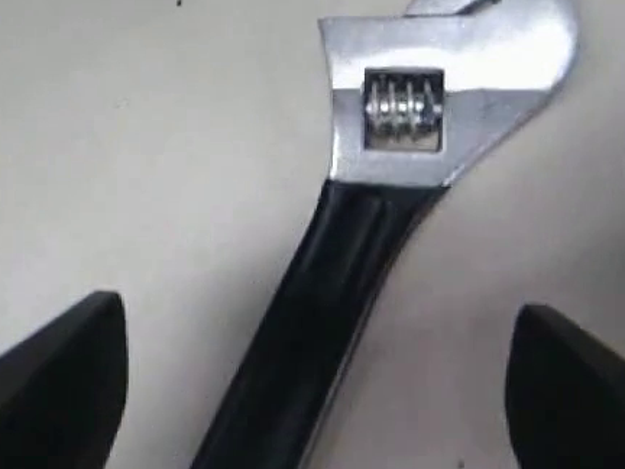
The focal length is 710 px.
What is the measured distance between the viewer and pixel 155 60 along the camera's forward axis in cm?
16.0

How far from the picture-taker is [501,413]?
0.500 ft

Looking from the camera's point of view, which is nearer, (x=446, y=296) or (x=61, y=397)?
(x=61, y=397)

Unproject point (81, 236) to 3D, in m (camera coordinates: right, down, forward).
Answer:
(-0.053, 0.000, 0.163)

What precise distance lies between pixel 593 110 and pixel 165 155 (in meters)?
0.09

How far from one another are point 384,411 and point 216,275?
4.6 cm

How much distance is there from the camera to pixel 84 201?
0.16 metres

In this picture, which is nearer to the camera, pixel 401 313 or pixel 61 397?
pixel 61 397

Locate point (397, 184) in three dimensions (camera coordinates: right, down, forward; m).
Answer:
(0.018, -0.011, 0.151)

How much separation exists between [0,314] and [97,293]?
64 millimetres

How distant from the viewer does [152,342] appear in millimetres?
162

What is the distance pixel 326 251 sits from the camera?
5.99 inches

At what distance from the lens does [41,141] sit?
6.47 inches

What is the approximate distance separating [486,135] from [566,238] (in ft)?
0.09

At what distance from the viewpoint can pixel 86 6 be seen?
0.16 metres

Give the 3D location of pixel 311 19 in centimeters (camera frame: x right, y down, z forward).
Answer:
(0.0, -4.7, 15.4)

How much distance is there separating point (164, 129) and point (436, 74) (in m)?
0.06

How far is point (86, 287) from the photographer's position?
0.536 feet

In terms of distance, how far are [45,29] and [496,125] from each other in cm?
10.5

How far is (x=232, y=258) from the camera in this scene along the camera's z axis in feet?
0.52

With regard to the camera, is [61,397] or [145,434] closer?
[61,397]
